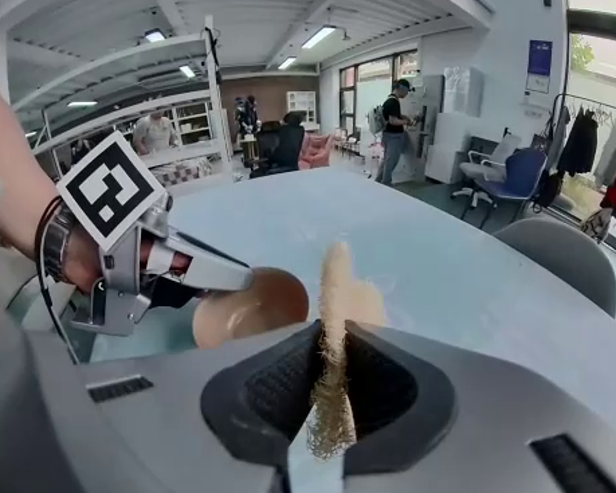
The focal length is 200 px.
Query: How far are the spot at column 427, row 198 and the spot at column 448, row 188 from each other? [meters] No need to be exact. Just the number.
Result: 0.5
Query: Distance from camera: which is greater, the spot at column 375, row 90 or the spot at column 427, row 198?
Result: spot at column 375, row 90
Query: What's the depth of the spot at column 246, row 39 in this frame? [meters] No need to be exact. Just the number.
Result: 2.7
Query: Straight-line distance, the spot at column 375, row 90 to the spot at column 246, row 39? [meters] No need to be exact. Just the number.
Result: 3.2
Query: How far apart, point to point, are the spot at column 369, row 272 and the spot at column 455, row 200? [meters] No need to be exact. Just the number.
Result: 2.4
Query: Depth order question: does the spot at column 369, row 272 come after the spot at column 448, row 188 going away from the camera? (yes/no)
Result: No.
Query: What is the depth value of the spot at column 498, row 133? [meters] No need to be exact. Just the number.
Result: 1.8
